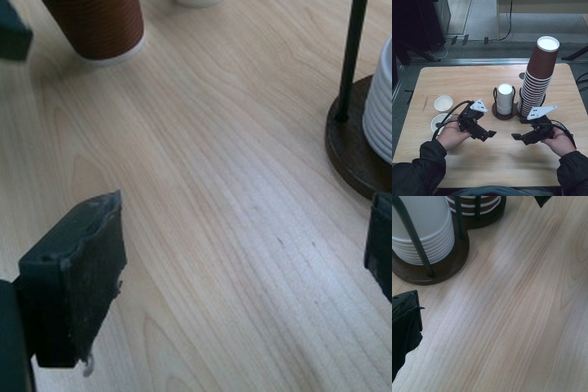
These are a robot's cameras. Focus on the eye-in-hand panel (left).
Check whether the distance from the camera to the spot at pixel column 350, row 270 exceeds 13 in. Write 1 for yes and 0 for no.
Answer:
0
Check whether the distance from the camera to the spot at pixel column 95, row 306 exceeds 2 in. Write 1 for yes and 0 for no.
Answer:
1
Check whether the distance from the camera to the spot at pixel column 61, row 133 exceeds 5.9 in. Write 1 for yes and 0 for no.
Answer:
1
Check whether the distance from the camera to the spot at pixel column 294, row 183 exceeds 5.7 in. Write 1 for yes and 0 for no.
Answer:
1
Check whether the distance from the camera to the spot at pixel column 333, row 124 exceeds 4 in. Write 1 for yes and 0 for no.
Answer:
1
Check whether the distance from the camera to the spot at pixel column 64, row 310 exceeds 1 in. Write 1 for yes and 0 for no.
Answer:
1
